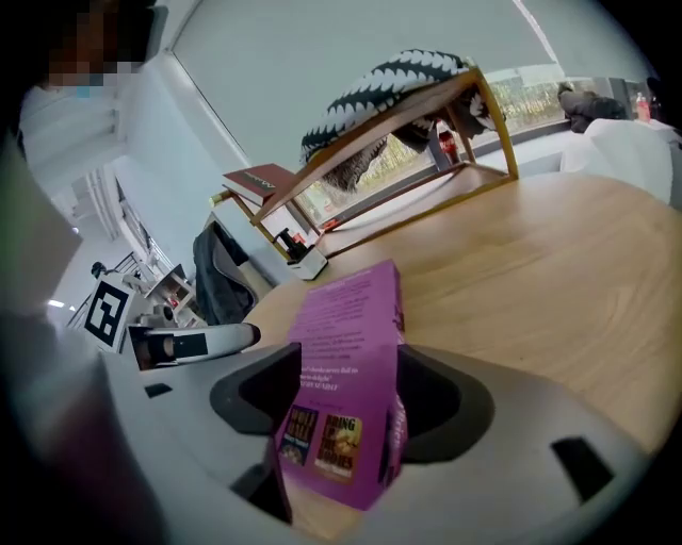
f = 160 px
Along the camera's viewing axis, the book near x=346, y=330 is 16.1 cm out.
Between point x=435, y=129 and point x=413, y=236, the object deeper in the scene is point x=435, y=129.
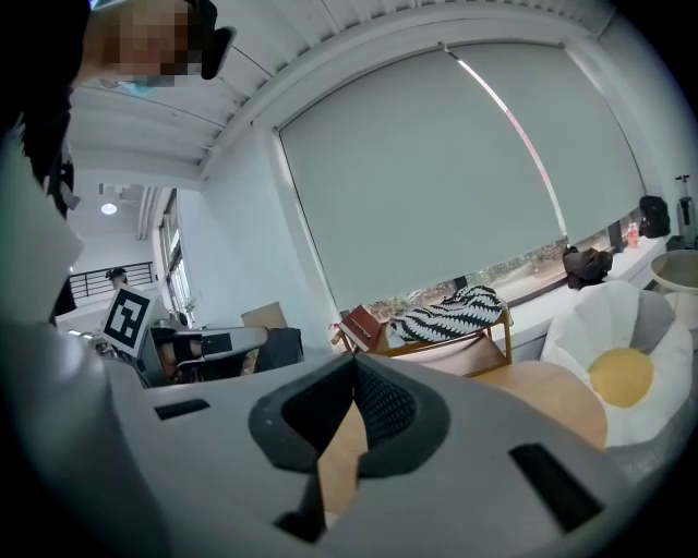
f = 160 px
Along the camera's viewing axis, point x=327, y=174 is 113.1 cm out.
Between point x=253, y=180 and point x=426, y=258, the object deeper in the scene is point x=253, y=180.
